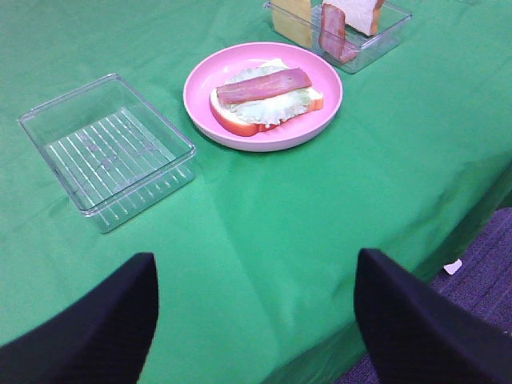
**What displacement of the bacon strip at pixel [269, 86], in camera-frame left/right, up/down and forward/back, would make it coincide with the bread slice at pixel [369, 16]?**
Right 16.1 cm / up 13.1 cm / forward 10.2 cm.

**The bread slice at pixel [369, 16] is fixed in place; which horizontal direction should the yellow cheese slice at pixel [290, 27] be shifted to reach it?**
Right.

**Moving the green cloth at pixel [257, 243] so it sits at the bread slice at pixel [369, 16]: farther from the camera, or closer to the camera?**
Farther.

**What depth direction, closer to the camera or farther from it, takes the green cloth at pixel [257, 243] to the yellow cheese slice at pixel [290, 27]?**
Farther.

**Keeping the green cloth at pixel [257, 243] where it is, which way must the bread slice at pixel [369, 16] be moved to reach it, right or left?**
Left.

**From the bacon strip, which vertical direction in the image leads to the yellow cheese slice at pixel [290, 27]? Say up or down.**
Up.

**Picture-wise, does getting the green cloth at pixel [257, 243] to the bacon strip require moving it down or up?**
Up.

